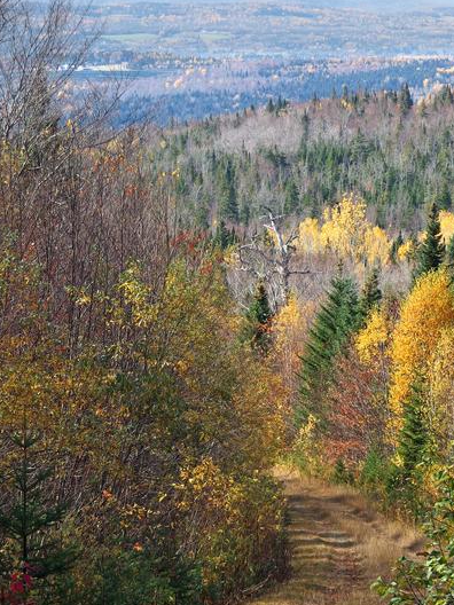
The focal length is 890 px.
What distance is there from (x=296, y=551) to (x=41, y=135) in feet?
46.3

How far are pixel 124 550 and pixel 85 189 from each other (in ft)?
25.1

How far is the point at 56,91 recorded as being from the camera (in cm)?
1943

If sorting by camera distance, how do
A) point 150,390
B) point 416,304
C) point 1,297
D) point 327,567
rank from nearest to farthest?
point 1,297, point 150,390, point 327,567, point 416,304

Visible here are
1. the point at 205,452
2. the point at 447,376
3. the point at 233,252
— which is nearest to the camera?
the point at 205,452

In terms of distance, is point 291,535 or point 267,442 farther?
point 291,535

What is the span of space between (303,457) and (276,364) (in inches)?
525

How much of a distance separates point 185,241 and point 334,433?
25.8 meters

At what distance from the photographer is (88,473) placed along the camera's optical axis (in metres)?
15.4

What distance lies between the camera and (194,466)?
16.9m

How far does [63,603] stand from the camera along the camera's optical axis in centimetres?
1101

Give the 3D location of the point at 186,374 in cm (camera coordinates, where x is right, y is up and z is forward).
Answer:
(-80, -142, 1764)

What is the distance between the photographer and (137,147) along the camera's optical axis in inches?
795

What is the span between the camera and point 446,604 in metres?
5.24

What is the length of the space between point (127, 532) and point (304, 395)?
3320 cm

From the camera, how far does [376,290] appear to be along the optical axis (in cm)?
4595

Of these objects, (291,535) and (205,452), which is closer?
(205,452)

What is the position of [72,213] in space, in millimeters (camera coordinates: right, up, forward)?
(-3045, 1756, 17575)

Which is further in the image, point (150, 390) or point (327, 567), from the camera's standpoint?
point (327, 567)

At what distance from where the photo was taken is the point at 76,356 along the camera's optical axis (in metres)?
13.1

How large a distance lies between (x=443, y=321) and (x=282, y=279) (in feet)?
43.5

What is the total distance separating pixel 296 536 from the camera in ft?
90.7

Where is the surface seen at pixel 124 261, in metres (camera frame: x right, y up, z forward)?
(-2.11, 0.84, 18.26)
